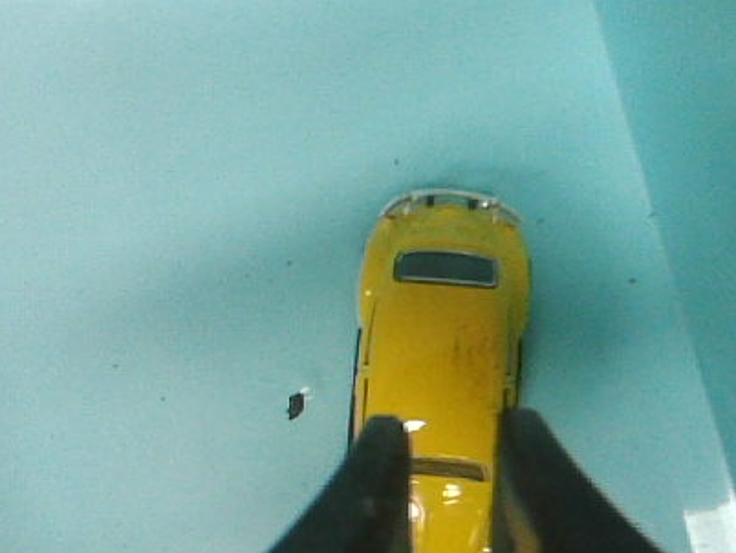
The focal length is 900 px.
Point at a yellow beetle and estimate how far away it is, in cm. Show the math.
Pixel: (440, 339)
Opposite edges: (354, 390), (515, 401)
Size in pixels = √((515 − 354)² + (401 − 390)²) = 161 px
True size ≈ 4.0 cm
Distance from the camera = focal length × true size / size in pixels = 900 × 4.0 / 161 = 22.4 cm
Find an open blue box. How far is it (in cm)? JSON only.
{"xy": [140, 229], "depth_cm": 26.3}
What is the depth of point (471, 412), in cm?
21.8
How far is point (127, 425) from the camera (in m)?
0.258
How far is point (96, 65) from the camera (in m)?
0.267
